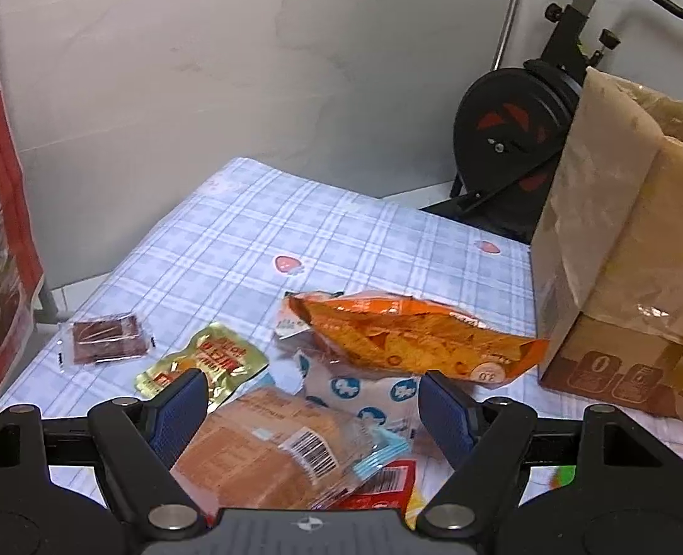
depth reading for pixel <623, 346> = 29.5 cm
estimated depth of pixel <579, 84> = 99.1 cm
direct distance pixel <129, 369>–pixel <623, 346> = 34.7 cm
